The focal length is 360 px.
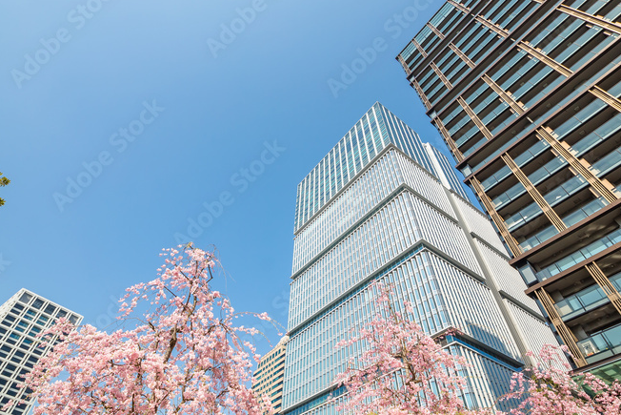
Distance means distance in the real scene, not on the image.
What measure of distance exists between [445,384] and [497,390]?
36.3 metres

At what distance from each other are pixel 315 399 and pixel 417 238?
1079 inches

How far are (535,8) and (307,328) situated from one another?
185 ft

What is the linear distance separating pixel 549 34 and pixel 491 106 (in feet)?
27.0

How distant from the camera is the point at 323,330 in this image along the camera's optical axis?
60102 mm

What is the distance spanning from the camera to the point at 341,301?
199 feet

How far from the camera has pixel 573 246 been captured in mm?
23757

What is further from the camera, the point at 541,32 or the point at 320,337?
the point at 320,337

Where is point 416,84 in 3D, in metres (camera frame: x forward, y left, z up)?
(49.14, -14.75, 16.95)

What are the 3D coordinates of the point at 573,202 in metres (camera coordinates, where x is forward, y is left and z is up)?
(24.59, -18.12, 0.35)

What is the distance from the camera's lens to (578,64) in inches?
1157

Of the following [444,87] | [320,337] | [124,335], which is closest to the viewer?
[124,335]

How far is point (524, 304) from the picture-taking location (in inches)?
2523

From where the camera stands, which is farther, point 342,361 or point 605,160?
point 342,361

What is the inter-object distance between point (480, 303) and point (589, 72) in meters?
34.4

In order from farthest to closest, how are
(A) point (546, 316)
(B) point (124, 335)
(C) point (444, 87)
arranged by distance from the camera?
(C) point (444, 87), (A) point (546, 316), (B) point (124, 335)

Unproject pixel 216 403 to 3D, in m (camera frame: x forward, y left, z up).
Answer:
(7.70, 1.90, -4.00)

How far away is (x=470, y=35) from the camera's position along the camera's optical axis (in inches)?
1796

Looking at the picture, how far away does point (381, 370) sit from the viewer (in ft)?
40.8

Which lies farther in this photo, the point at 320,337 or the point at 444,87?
the point at 320,337

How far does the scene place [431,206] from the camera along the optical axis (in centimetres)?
6614

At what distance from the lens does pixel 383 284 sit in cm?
1392

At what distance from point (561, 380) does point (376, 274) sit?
42001mm
